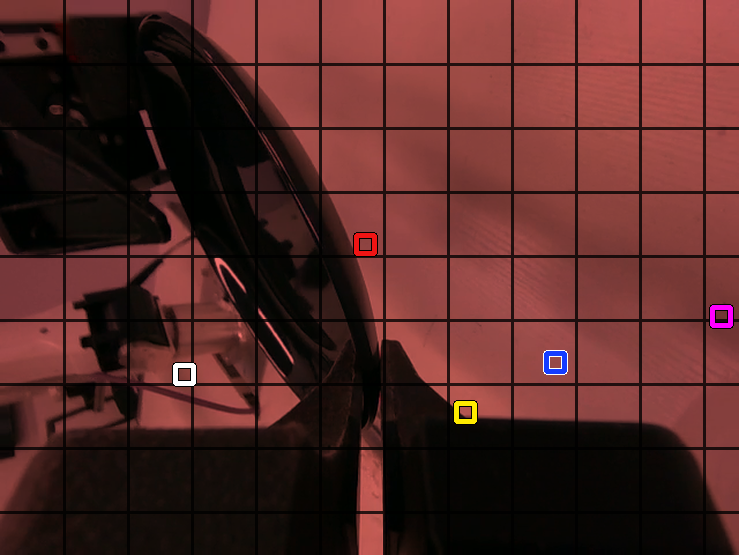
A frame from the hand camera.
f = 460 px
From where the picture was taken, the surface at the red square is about 39.3cm away.
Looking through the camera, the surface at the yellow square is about 31.7cm away.
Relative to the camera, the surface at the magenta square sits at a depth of 20.6cm.
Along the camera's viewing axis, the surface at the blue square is 26.6cm out.
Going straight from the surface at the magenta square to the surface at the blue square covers 8.6cm.
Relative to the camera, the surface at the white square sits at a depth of 74.5cm.
